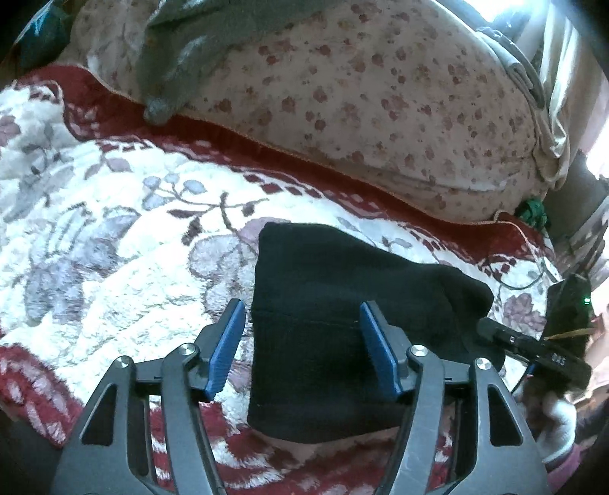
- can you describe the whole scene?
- a folded dark cloth sits on a plush blanket with a white floral middle and red borders. behind it is a big rounded shape covered in beige fabric with small reddish flowers, with a grayish-green cloth draped over it. gray gripper jaws with blue pads reach in from the bottom, and a gloved hand and another black device are at the right.
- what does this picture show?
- a folded black piece of clothing or cloth lies on a fluffy white and red floral blanket, with gripper jaws in front of it.
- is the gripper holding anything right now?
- no, its jaws are open and it doesn't seem to be holding anything.
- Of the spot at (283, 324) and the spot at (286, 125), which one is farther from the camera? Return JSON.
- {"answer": "spot at (286, 125)"}
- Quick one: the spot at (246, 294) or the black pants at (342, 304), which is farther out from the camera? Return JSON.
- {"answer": "spot at (246, 294)"}
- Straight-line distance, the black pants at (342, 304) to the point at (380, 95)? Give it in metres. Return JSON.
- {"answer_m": 0.433}
